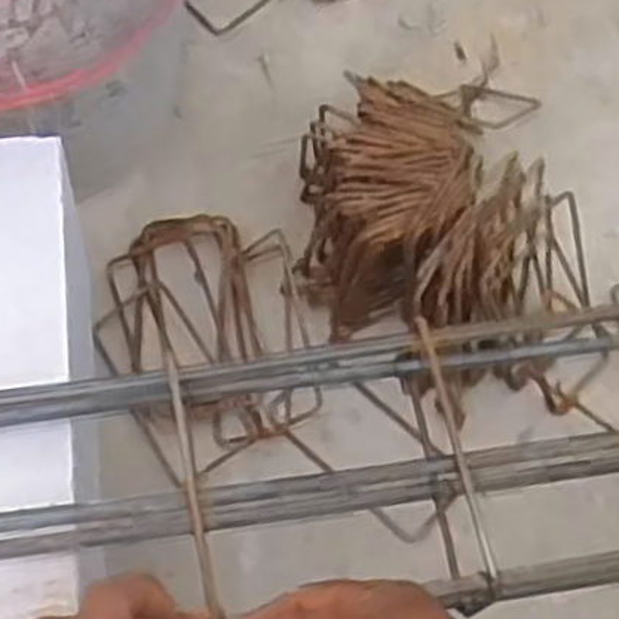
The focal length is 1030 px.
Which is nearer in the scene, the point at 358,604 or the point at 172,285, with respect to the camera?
the point at 358,604

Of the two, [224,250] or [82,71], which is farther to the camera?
[224,250]

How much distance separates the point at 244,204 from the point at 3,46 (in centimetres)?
33.3

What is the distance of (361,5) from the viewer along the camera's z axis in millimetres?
989

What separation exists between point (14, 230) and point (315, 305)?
0.909 ft

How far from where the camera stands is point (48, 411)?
0.56 metres

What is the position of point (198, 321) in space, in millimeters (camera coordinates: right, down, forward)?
(-89, 10, 825)

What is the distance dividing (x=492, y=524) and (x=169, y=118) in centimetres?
44.4

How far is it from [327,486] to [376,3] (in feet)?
1.54

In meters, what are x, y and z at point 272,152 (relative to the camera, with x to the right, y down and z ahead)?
(-0.034, -0.143, 0.938)

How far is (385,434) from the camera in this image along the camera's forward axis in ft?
2.69

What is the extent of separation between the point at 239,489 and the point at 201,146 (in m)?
0.32

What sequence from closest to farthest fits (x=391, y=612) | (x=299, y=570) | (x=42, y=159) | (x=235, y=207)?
(x=391, y=612) < (x=42, y=159) < (x=299, y=570) < (x=235, y=207)

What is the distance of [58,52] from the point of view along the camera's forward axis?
650 millimetres

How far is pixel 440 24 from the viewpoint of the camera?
38.94 inches

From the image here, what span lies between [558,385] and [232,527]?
0.29 meters

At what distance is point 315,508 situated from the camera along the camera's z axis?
80.3 cm

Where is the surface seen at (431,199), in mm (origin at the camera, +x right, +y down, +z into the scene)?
(83, -75, 717)

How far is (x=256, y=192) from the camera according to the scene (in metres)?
0.93

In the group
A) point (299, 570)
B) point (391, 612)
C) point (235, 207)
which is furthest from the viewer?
point (235, 207)

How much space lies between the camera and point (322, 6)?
98.0 cm

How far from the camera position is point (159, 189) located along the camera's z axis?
89.4cm

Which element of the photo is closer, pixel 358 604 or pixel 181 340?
pixel 358 604
